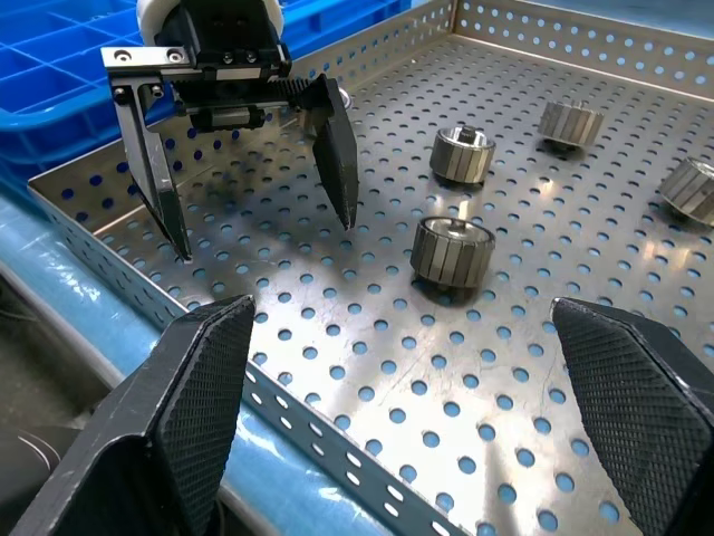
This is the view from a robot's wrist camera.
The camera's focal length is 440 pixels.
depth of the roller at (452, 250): 187 mm
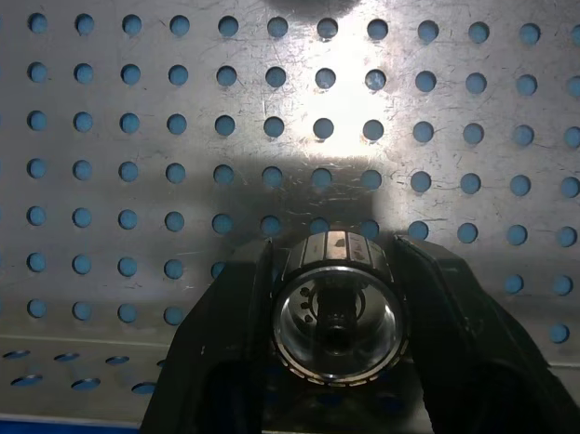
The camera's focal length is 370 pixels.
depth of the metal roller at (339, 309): 88 mm
